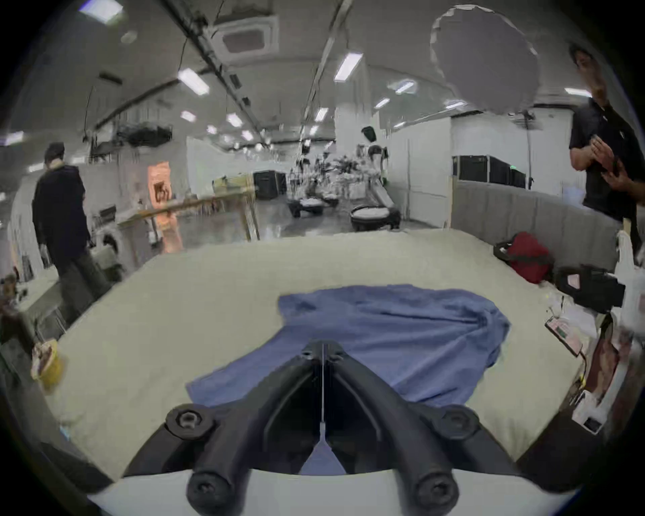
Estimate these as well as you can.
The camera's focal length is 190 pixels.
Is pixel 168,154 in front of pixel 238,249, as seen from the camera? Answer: No.
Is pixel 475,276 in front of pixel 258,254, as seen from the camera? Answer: Yes.
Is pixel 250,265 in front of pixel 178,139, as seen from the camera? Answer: Yes.
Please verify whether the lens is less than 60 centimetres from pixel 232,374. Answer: Yes.
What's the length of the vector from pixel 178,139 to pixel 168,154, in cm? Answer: 63.2 centimetres.
